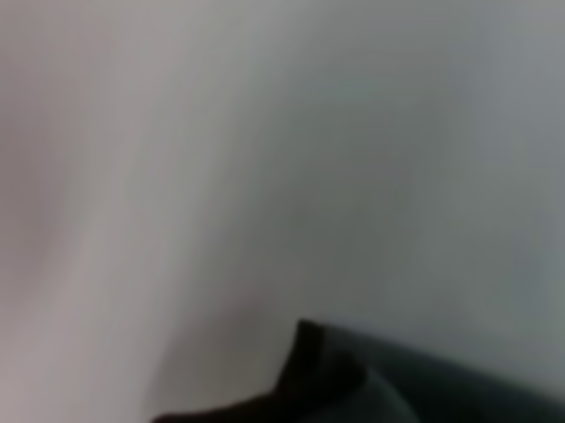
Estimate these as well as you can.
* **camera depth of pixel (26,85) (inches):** 10
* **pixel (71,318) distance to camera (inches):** 9
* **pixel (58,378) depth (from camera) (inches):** 9
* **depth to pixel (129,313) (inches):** 9
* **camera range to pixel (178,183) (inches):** 9
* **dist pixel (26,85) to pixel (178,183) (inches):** 2
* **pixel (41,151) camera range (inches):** 10
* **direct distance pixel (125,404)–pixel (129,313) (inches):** 1
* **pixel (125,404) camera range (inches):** 9
